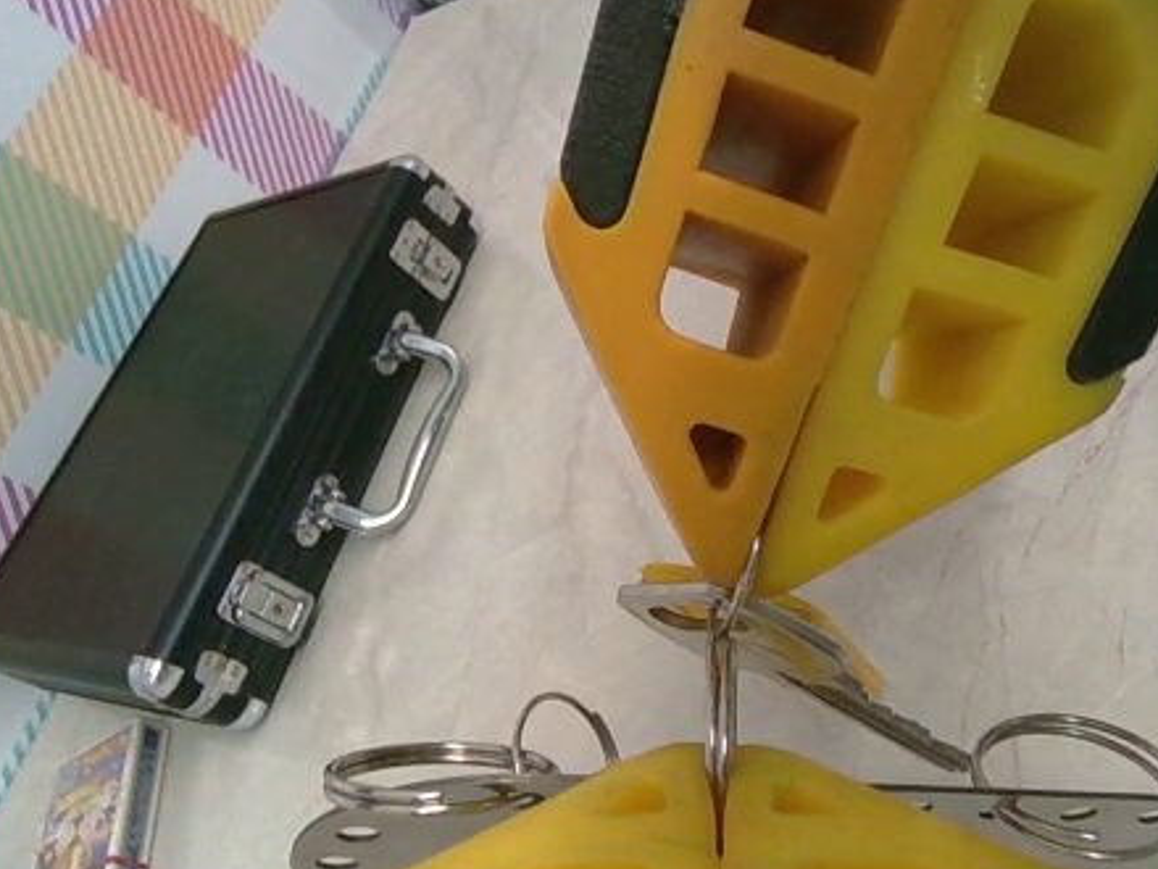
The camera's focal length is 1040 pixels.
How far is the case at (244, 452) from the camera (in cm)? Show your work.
Physical size ~ 30.3 cm
Edges: (93, 700), (422, 163)
Size in pixels = sqrt((422 - 93)**2 + (700 - 163)**2) = 630 px
Depth = focal length * physical size / size in pixels = 1040 * 30.3 / 630 = 50.0 cm
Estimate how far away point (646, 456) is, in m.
0.090
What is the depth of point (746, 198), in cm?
8.1
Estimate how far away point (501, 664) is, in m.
0.411
